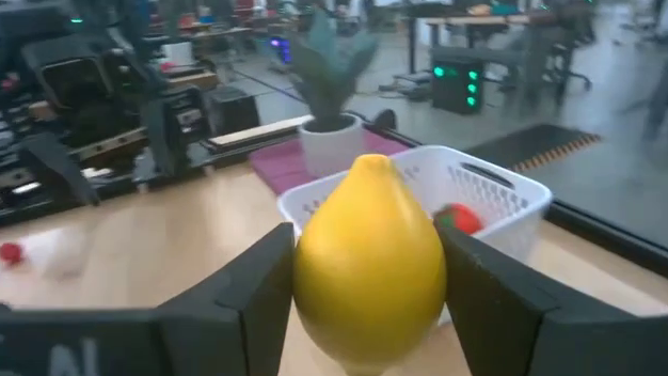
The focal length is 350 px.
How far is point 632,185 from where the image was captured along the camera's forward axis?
77.13 inches

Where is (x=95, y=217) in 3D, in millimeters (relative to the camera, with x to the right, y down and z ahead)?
(-359, 44, 517)

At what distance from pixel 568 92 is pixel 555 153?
1.25 m

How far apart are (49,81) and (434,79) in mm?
3626

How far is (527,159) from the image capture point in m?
2.35

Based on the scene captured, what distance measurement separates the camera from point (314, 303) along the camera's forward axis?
3.58 inches

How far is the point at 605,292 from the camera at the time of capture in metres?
0.29

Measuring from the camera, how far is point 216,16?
4.49 m

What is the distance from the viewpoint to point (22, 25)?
30.1 cm

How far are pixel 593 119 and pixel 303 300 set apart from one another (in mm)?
3590

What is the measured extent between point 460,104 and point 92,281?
3.51 metres

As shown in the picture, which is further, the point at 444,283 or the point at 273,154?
the point at 273,154

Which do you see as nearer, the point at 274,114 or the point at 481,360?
the point at 481,360

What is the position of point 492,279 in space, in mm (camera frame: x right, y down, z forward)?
(34, 20, 74)

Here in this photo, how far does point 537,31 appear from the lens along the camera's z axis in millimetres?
2841

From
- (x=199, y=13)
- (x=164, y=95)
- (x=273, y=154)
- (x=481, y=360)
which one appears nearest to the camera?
(x=481, y=360)

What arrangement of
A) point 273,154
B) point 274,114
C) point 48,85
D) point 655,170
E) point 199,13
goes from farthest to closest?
point 199,13
point 274,114
point 655,170
point 273,154
point 48,85

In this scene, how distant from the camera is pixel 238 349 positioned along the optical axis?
56 millimetres

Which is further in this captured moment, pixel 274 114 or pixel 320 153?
pixel 274 114

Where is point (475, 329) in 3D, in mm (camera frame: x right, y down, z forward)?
(33, 33, 81)

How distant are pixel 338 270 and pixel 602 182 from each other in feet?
8.23

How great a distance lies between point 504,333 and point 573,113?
3.61 m

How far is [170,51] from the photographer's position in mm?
2000
